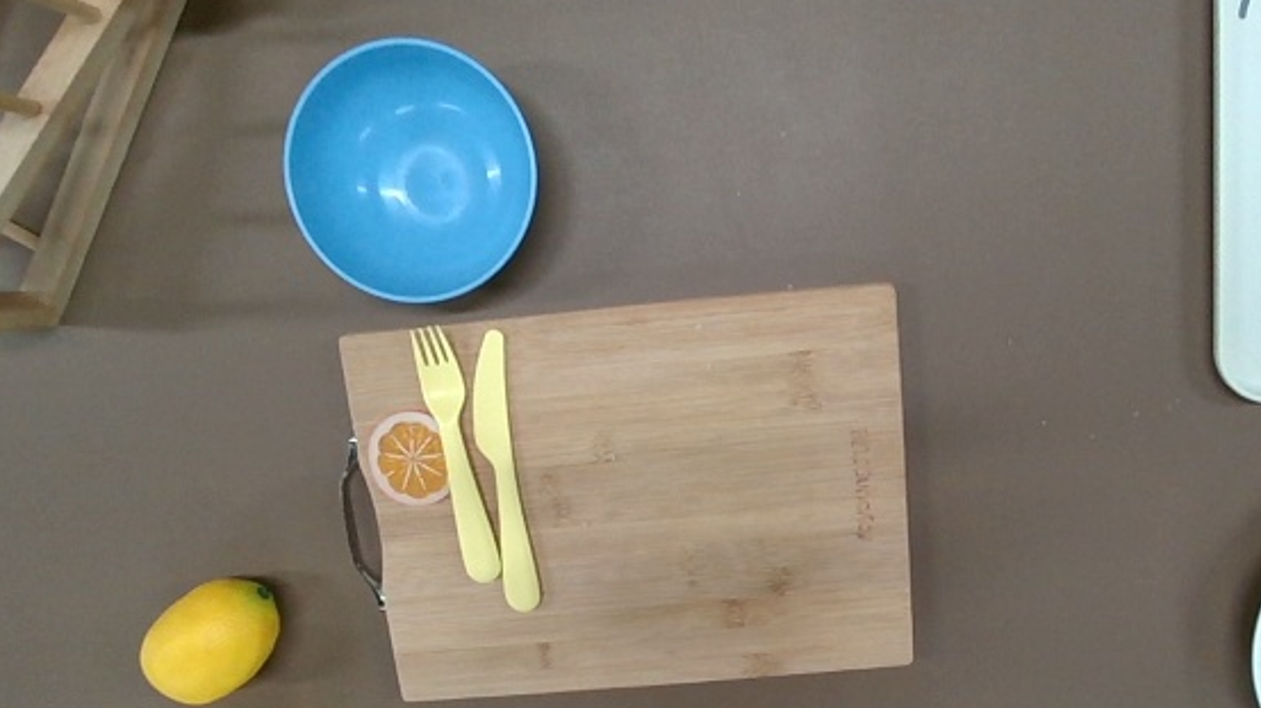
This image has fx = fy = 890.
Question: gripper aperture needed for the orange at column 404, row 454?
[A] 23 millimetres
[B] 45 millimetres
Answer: B

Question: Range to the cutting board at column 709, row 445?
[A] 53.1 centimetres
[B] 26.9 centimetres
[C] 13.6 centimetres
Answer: A

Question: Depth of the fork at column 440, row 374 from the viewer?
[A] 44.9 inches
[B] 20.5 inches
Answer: B

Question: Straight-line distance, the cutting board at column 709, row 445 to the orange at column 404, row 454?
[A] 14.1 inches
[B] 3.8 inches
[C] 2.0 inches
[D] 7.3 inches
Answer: D

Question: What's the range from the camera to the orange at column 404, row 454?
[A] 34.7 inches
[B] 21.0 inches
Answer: B

